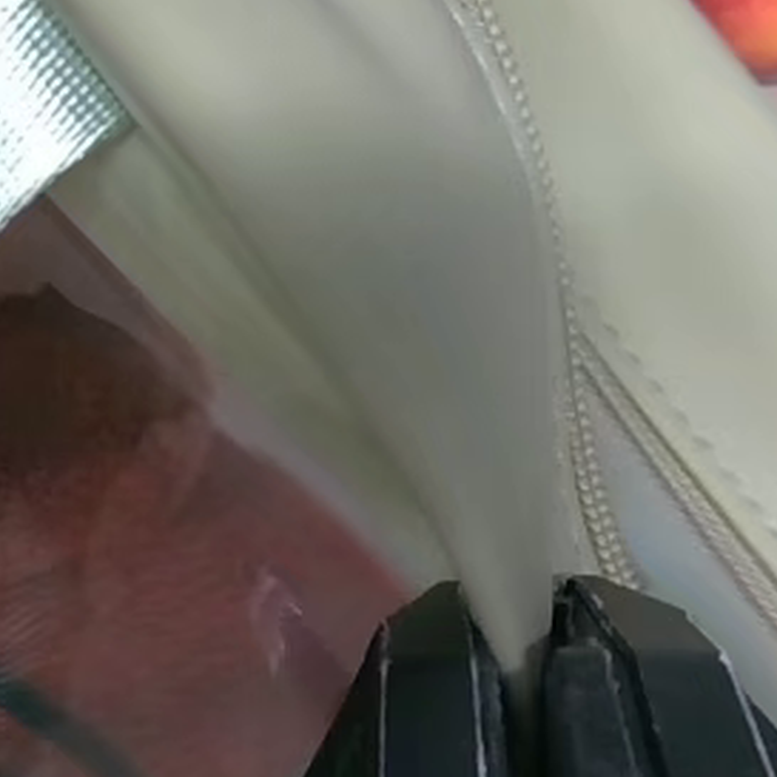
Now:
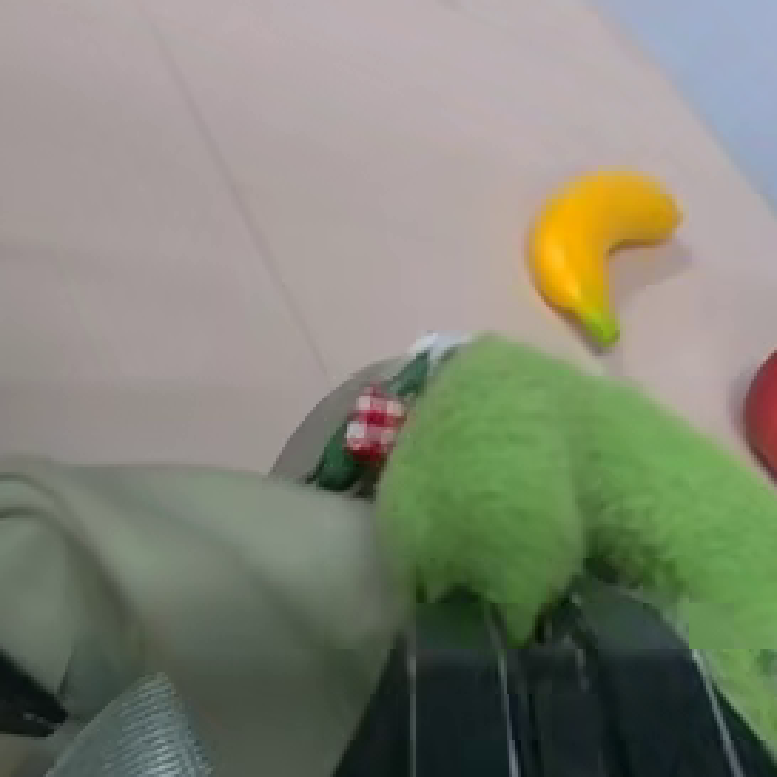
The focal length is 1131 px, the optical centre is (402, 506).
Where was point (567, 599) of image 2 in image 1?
on the gripper
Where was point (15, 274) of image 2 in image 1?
out of view
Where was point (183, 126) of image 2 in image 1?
out of view
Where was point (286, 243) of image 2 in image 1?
out of view
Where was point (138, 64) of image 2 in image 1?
out of view
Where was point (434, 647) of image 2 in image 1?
on the gripper
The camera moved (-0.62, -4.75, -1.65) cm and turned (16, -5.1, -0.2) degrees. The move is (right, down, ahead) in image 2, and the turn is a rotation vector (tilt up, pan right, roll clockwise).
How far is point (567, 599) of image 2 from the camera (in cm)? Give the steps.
Same point in image 1: it moves with the camera, so can't triangulate
Depth by eye ≈ 8.9 cm
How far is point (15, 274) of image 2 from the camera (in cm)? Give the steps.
Same point in image 1: out of view, so can't triangulate
Depth by eye ≈ 33.8 cm
